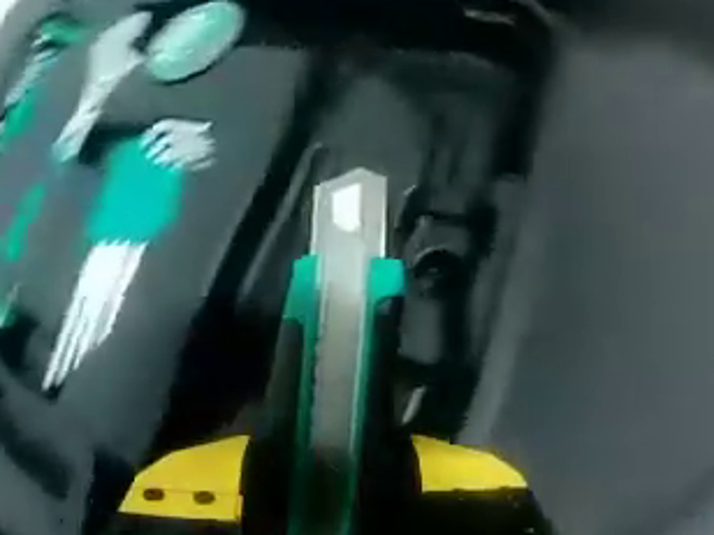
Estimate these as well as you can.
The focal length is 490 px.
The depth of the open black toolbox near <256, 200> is 18 centimetres.
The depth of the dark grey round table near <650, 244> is 18 centimetres.
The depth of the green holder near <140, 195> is 20 centimetres.
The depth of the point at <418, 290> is 16 centimetres.
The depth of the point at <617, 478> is 16 centimetres.
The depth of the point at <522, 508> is 8 centimetres.
